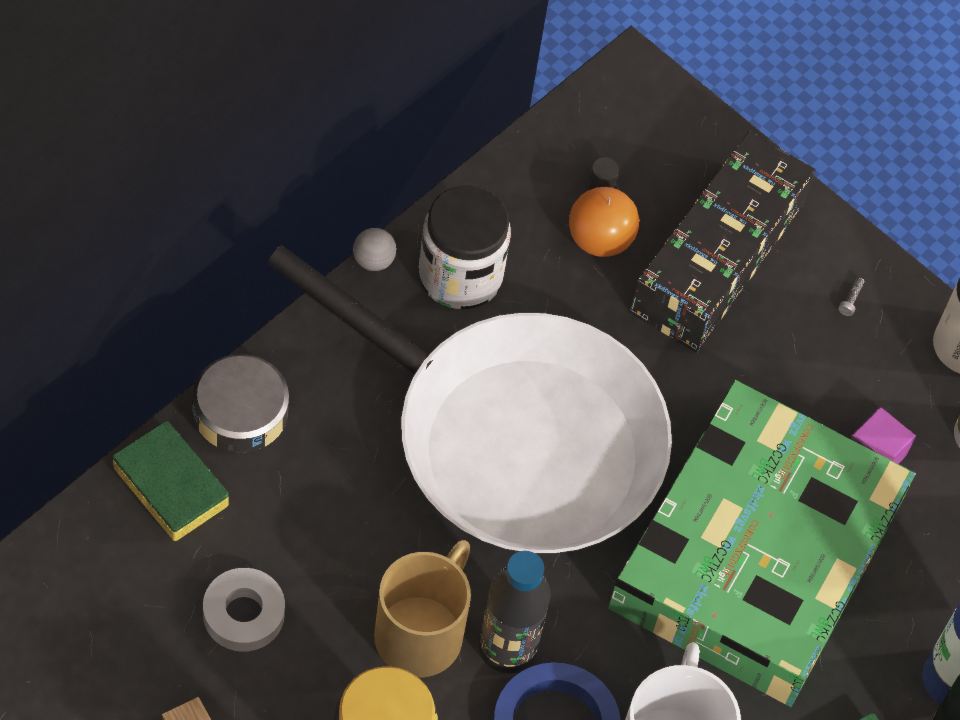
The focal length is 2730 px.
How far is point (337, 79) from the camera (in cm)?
253.7
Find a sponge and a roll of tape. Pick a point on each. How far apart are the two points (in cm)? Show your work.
Sponge: at (170, 480), depth ≈ 238.0 cm
Roll of tape: at (238, 588), depth ≈ 234.2 cm
Difference across the image ≈ 11.0 cm
Depth difference = 238.0 - 234.2 = 3.8 cm
Distance = √(difference across the image² + depth difference²) = √(11.0² + 3.8²) = 11.6 cm
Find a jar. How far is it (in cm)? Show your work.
Position in the image: (464, 247)
Edge pixels: (454, 308), (474, 186)
Size in the image = √((474 - 454)² + (308 - 186)²) = 124 px
Actual size ≈ 11.8 cm
Depth = focal length · actual size / size in the image = 2730 · 11.8 / 124 = 259.8 cm
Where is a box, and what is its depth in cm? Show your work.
Position in the image: (722, 241)
Edge pixels: (658, 329), (785, 152)
Size in the image = √((785 - 658)² + (329 - 152)²) = 218 px
Actual size ≈ 20.9 cm
Depth = focal length · actual size / size in the image = 2730 · 20.9 / 218 = 261.7 cm
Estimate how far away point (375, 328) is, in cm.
243.8
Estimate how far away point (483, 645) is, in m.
2.329
